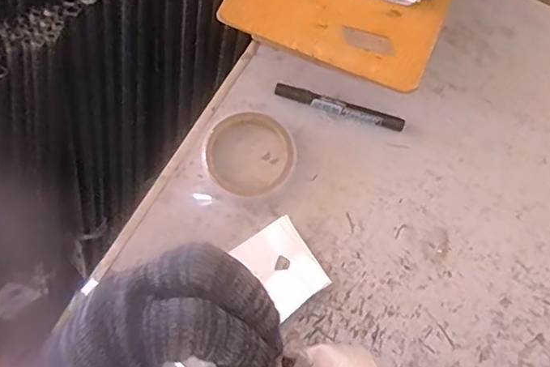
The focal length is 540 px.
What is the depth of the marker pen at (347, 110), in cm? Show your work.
Opposite edges: (275, 88), (404, 126)
Physical size across the view ≈ 14.5 cm
Apparent size = √((404 - 275)² + (126 - 88)²) = 134 px
Depth = focal length × physical size / apparent size = 540 × 14.5 / 134 = 58.4 cm
